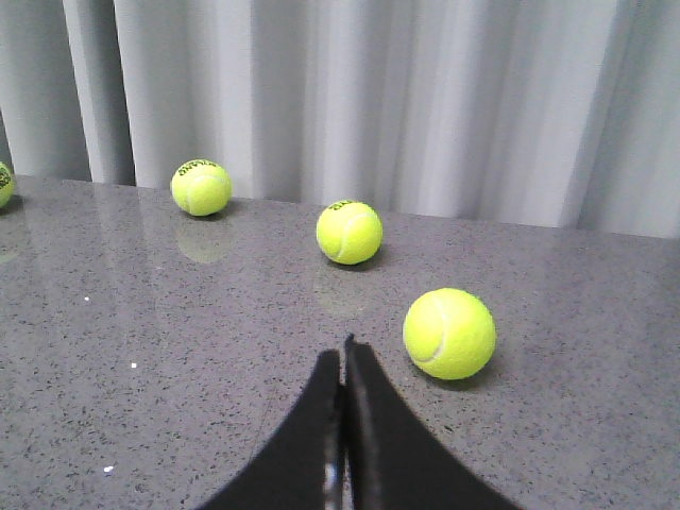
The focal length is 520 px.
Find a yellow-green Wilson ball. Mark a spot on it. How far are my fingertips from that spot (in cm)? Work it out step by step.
Where the fingertips would meet: pixel (350, 386), depth ≈ 11.7 cm
Yellow-green Wilson ball: pixel (449, 329), depth ≈ 36.5 cm
Forward = object depth - fingertip depth = 36.5 - 11.7 = 24.8 cm
Right of the fingertips ≈ 7.6 cm
Down from the fingertips ≈ 2.9 cm
Total distance = √(forward² + right² + down²) = √(24.8² + 7.6² + 2.9²) = 26.1 cm
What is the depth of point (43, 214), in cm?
62.3
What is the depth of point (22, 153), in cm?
71.5
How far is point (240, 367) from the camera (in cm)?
39.5
